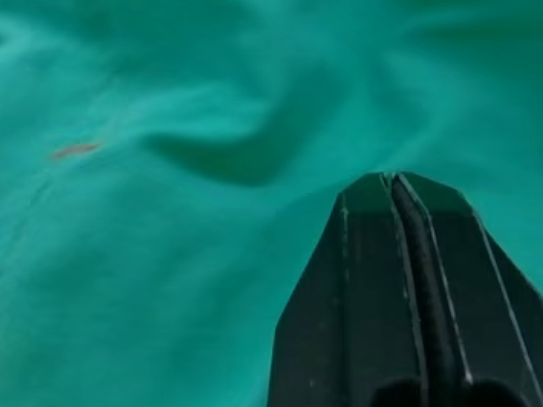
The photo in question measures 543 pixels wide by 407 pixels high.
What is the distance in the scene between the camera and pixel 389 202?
77mm

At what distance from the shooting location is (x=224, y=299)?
0.09m

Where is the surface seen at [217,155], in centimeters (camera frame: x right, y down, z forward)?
(-0.8, -0.7, 9.2)

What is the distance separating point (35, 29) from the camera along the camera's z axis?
98 mm

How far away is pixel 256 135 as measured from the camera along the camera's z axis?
3.72 inches

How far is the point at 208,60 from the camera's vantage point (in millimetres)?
95

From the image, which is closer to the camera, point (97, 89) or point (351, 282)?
point (351, 282)

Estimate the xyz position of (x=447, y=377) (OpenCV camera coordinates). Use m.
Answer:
(0.017, 0.017, 0.059)

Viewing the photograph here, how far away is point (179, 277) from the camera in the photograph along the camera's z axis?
8.5 centimetres

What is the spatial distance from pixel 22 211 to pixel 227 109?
32mm

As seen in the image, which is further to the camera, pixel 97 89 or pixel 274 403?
pixel 97 89

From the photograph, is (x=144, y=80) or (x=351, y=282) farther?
(x=144, y=80)

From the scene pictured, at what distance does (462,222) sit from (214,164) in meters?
0.04

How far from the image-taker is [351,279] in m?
0.07

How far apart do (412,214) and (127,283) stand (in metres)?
0.04

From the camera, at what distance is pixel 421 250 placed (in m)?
0.07

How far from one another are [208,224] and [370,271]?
30 millimetres

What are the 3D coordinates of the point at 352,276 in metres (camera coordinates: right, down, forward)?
(0.009, 0.008, 0.067)

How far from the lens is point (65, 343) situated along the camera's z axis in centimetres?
8.0

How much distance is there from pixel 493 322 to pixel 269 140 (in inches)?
1.84
